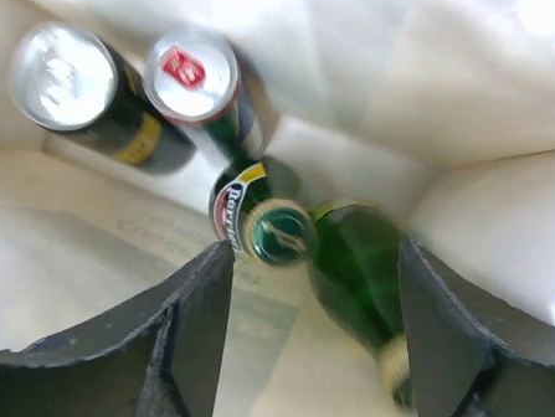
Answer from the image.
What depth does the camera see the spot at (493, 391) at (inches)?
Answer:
2.7 inches
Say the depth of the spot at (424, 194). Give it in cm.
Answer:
34.5 centimetres
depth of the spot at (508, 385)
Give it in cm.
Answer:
6.2 centimetres
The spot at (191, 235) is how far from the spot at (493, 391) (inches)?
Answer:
12.7 inches
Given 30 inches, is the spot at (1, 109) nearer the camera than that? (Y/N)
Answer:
Y
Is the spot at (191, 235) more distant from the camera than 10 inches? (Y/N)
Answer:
Y
